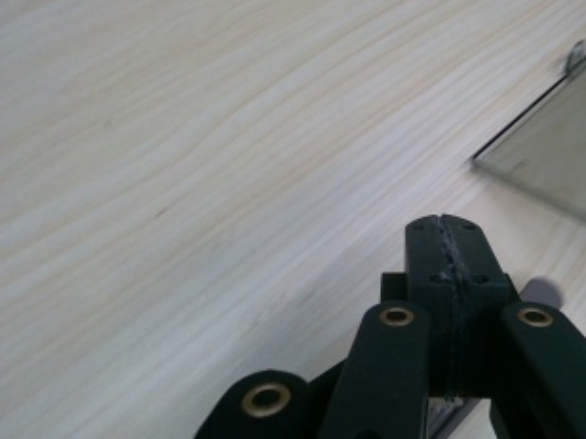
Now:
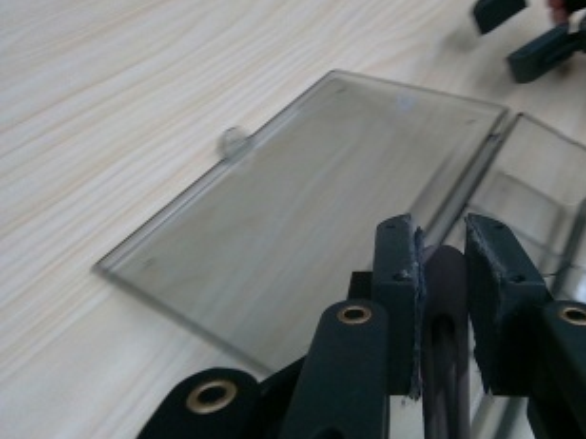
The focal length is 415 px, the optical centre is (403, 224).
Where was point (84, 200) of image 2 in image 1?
[443, 96]
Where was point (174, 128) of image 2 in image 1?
[509, 37]
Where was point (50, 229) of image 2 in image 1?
[420, 118]
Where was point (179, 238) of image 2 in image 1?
[537, 146]
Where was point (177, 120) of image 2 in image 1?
[511, 30]
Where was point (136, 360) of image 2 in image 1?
[519, 258]
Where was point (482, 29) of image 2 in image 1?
out of view
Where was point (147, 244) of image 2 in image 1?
[508, 147]
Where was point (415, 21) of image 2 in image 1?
out of view
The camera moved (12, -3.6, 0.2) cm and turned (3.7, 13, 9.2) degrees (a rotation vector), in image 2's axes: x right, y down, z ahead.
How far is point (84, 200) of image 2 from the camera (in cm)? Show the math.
In image 1: (443, 96)
Lens distortion: small
With the camera's turn undone = (443, 96) rotated by (-3.7, -13, -9.2) degrees = (330, 127)
Parallax in x = 330 - 84 = 246 px
Pixels from centre = 330 - 403 = -73 px
Depth = (focal length · move right - pixels from centre · move ahead) / parallax = (415 · 12 - (-73) · 0.2) / 246 = (4980 - (-14.6)) / 246 = 4994.6 / 246 = 20.3 cm
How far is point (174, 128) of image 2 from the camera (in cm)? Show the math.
In image 1: (509, 37)
Lens distortion: small
With the camera's turn undone = (509, 37) rotated by (-3.7, -13, -9.2) degrees = (384, 66)
Parallax in x = 384 - 174 = 210 px
Pixels from centre = 384 - 403 = -19 px
Depth = (focal length · move right - pixels from centre · move ahead) / parallax = (415 · 12 - (-19) · 0.2) / 210 = (4980 - (-3.8)) / 210 = 4983.8 / 210 = 23.7 cm
